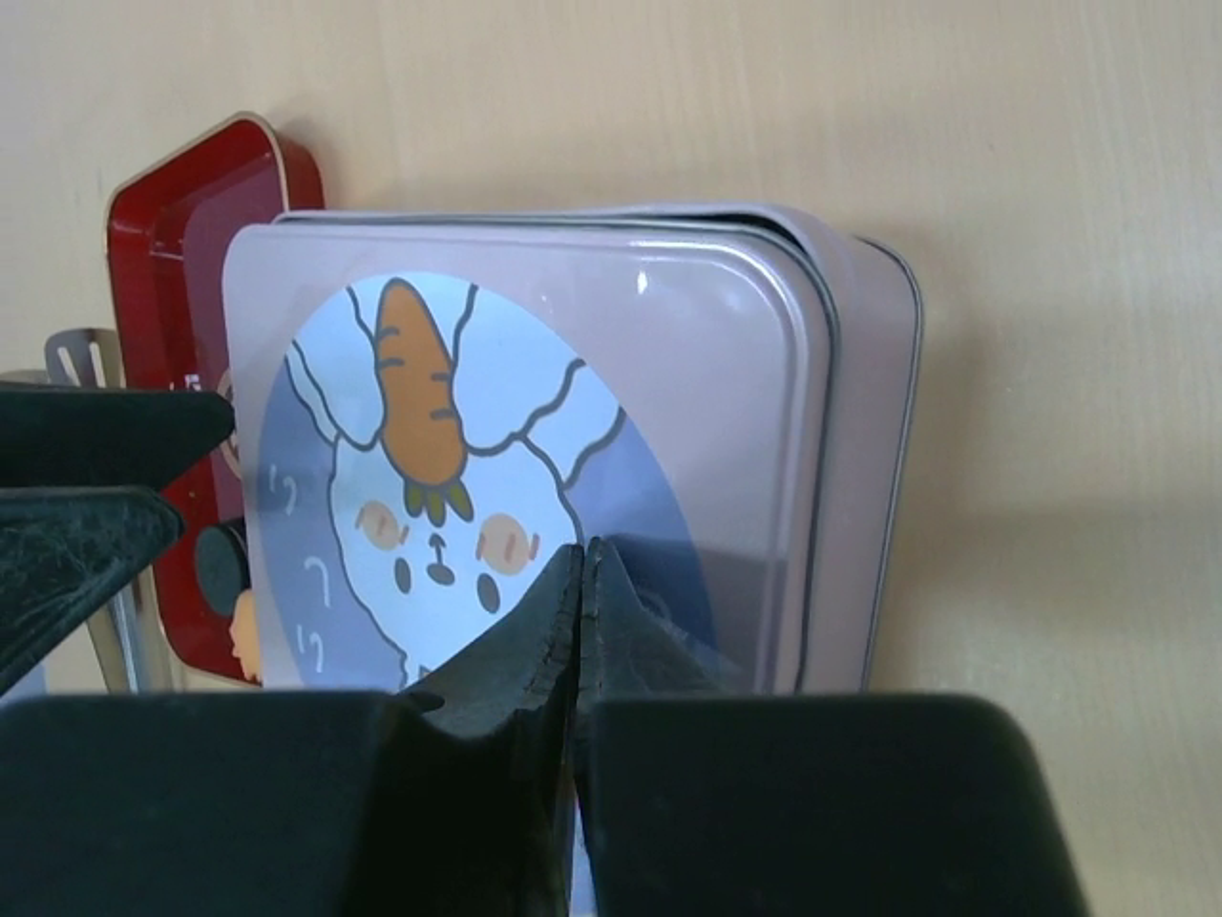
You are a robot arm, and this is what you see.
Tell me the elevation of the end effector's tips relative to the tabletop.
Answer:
65 mm
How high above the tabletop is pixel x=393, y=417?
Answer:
65 mm
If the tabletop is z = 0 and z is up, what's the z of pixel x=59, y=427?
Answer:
98 mm
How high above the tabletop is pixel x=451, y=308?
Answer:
68 mm
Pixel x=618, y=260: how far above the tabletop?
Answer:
70 mm
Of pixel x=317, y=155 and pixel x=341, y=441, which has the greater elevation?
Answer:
pixel x=341, y=441
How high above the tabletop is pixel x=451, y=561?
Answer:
64 mm
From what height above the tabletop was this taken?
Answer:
180 mm
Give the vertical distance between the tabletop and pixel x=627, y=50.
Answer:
0 mm
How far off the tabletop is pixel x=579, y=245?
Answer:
69 mm
